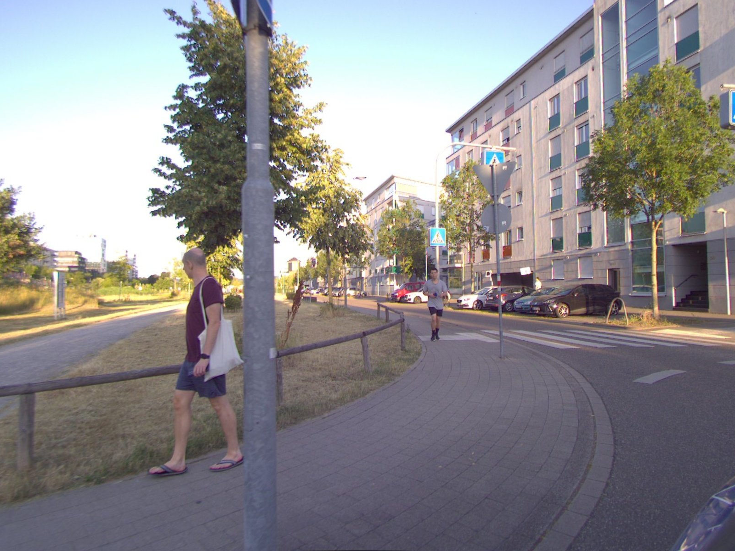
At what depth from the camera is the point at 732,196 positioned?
2051 cm

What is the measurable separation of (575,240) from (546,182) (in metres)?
5.34

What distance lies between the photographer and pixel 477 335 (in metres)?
12.2

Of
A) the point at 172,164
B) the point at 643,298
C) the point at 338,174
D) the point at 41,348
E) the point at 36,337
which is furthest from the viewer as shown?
the point at 643,298

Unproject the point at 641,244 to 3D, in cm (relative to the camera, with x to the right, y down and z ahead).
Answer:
(1549, -168, 2605)

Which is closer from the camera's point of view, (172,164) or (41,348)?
(172,164)

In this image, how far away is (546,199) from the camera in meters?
33.6

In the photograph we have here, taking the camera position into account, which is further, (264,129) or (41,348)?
(41,348)

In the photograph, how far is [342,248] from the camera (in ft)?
60.1

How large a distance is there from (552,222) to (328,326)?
23898 millimetres

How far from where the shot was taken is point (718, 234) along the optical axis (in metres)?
21.2

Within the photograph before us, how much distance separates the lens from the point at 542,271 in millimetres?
34182

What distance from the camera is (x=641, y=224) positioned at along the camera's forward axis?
1029 inches

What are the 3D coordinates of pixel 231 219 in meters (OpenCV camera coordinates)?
(-2.15, -0.85, 7.16)

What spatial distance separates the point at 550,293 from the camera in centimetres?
2155

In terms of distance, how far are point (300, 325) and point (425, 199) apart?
2472 inches

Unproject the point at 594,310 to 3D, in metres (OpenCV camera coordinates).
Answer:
(10.35, 1.51, 20.98)

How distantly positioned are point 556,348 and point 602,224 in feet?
71.0

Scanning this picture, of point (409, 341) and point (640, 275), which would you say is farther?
point (640, 275)

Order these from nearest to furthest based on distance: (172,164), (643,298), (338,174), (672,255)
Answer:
(172,164) → (338,174) → (672,255) → (643,298)

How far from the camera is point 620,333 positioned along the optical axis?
13.3 m

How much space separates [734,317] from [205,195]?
19441mm

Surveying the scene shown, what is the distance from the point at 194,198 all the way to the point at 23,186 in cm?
1912
